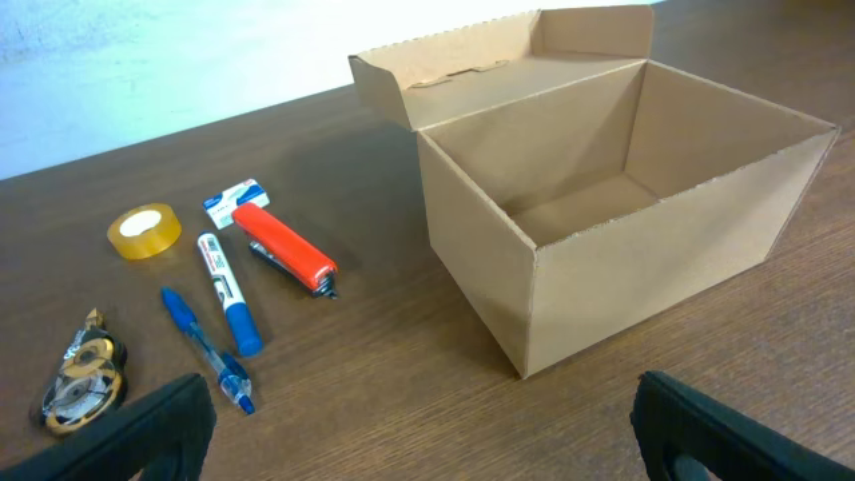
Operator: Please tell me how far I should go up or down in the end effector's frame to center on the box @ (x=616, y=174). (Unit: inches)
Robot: down by 1.7 inches
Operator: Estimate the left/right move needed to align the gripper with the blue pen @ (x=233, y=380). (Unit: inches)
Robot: left by 4.6 inches
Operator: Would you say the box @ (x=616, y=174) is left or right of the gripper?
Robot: right
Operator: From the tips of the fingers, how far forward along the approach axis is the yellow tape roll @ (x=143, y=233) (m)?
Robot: about 0.261 metres
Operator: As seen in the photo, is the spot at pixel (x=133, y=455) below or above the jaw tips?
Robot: below
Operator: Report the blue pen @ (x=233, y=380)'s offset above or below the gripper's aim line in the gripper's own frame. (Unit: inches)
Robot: down by 4.6 inches
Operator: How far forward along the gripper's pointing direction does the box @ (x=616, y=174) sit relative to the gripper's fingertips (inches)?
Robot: about 11.8 inches
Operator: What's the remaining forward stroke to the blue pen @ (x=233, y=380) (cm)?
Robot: about 12.6 centimetres
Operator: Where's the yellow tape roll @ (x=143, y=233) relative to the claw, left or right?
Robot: left
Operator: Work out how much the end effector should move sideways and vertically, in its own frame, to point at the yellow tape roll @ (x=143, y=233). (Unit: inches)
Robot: left by 9.5 inches and down by 3.2 inches
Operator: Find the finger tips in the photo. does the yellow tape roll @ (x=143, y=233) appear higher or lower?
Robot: higher
